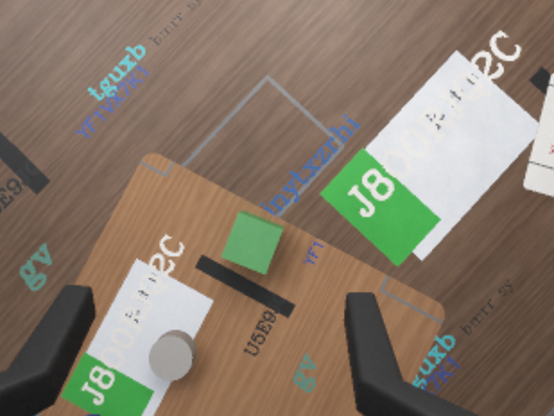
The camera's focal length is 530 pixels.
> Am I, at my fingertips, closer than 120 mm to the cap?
nope
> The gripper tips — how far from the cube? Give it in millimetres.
roughly 209 mm
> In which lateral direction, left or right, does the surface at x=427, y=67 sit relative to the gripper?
right
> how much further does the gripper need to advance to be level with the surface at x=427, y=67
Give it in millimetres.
roughly 265 mm
